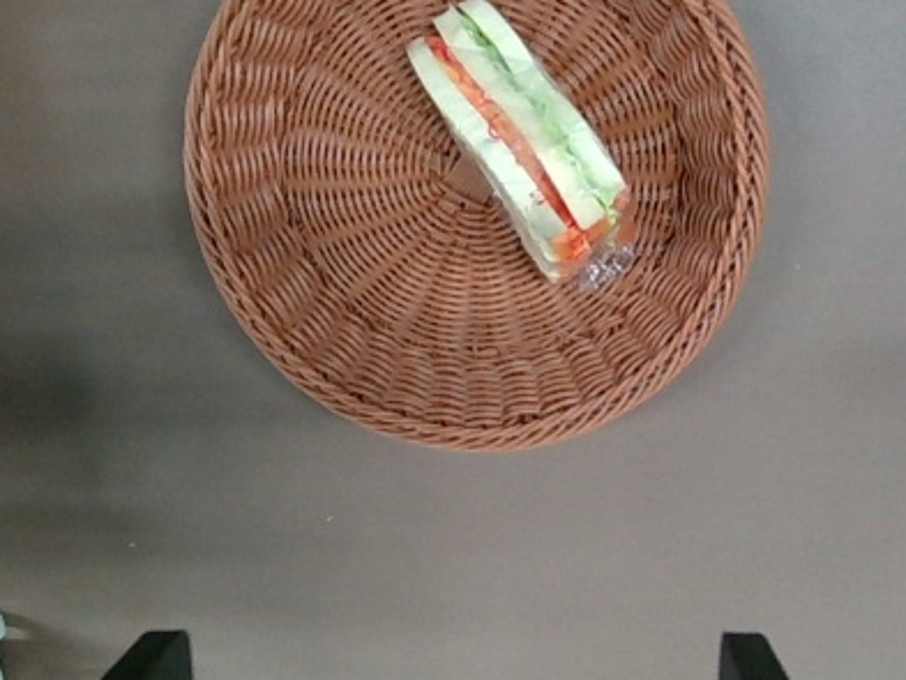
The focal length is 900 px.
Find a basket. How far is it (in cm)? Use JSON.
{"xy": [316, 259], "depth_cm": 50.9}
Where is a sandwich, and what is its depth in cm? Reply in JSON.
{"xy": [517, 137], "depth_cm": 39.7}
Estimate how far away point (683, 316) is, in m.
0.47
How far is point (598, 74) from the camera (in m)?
0.47
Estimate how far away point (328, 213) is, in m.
0.50
